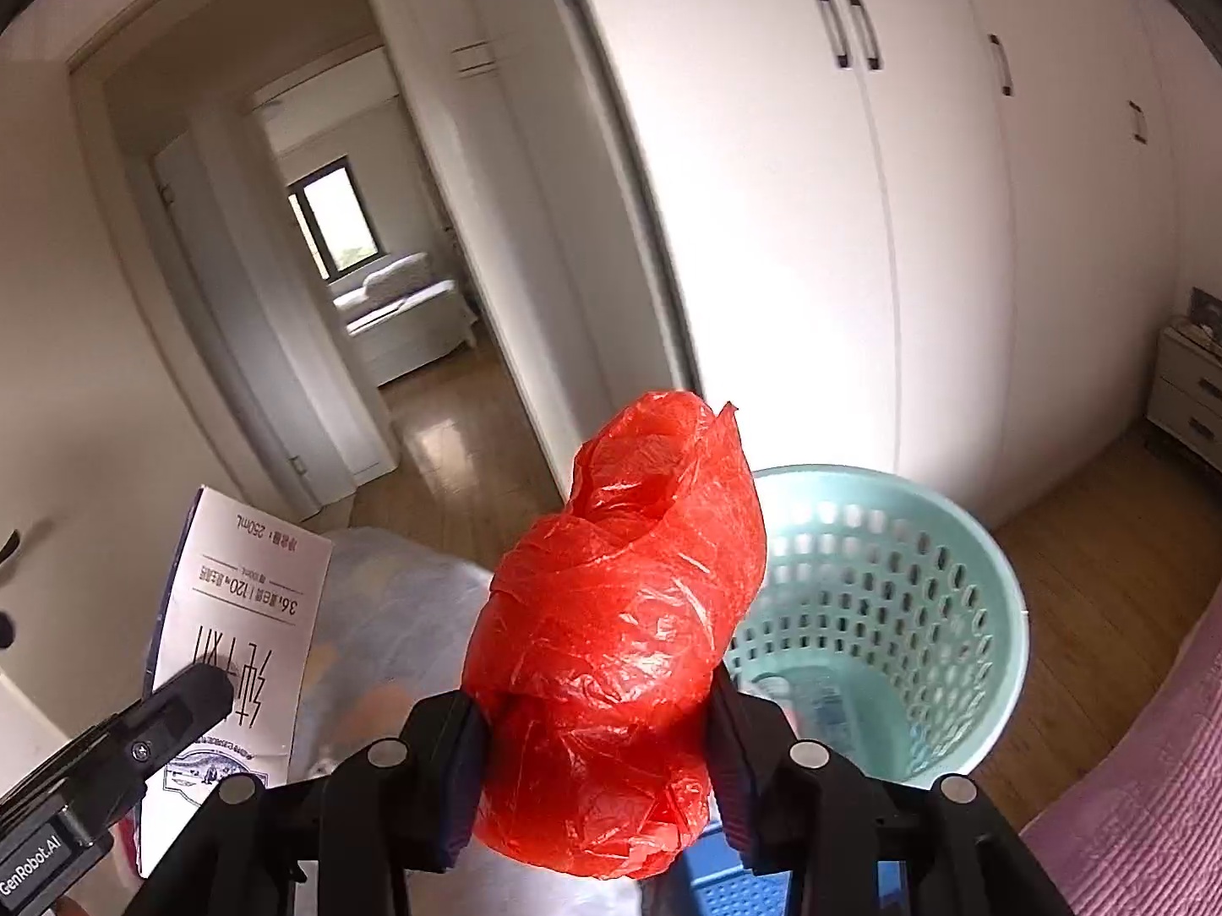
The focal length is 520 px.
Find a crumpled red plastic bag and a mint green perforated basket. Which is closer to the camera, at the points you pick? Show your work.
Crumpled red plastic bag: pixel (619, 640), depth ≈ 8.4 cm
Mint green perforated basket: pixel (923, 606), depth ≈ 32.8 cm
Compare the depths: 8.4 < 32.8
Closer: crumpled red plastic bag
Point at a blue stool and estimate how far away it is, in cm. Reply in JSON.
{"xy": [737, 910], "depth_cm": 34.7}
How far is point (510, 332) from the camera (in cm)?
105.5
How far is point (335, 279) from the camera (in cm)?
431.3
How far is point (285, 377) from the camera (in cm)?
200.3
